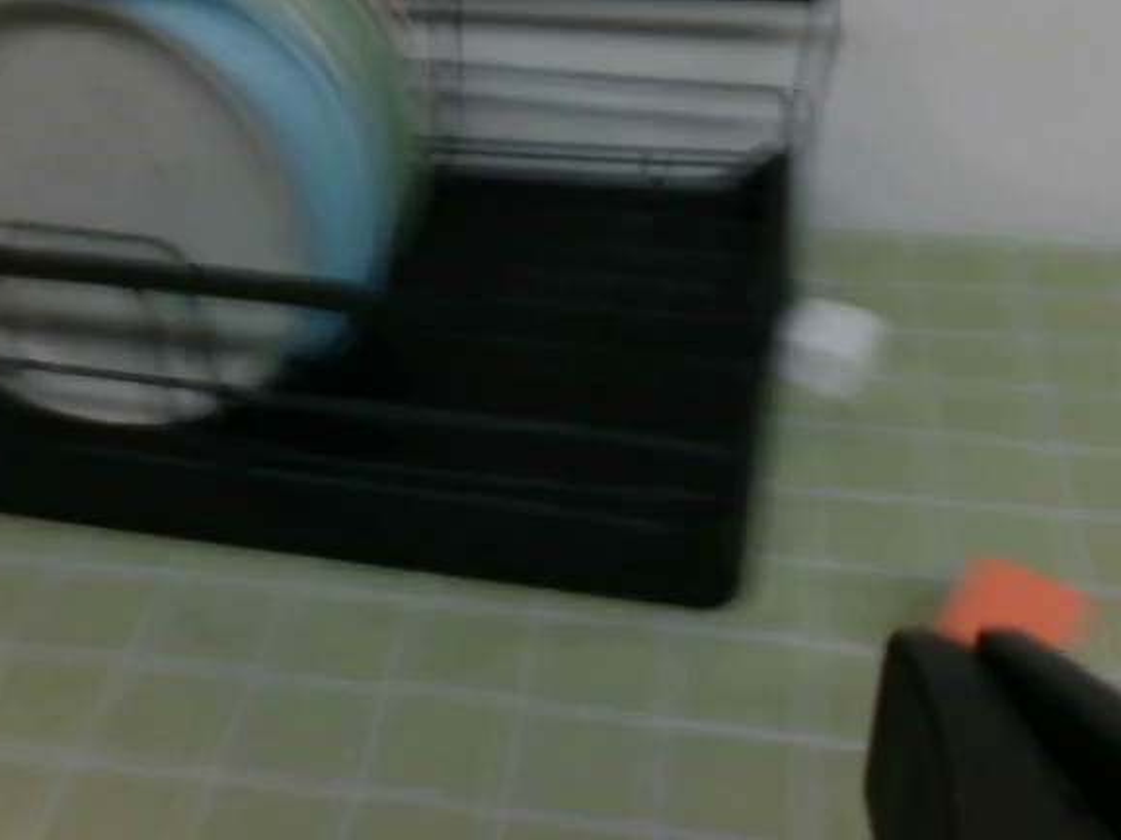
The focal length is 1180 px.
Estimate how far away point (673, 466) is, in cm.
46.2
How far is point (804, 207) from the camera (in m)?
0.671
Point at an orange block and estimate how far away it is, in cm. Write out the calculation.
Location: (1014, 597)
Endpoints: (947, 600), (1087, 606)
Size in pixels = sqrt((1087 - 947)**2 + (606 - 600)**2) = 140 px
Actual size ~ 5.1 cm
Distance = focal length * actual size / size in pixels = 1180 * 5.1 / 140 = 43.0 cm
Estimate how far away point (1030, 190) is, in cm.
63.3
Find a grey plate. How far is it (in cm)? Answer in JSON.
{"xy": [67, 180], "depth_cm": 48.6}
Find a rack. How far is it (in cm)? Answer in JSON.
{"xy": [595, 431], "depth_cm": 48.9}
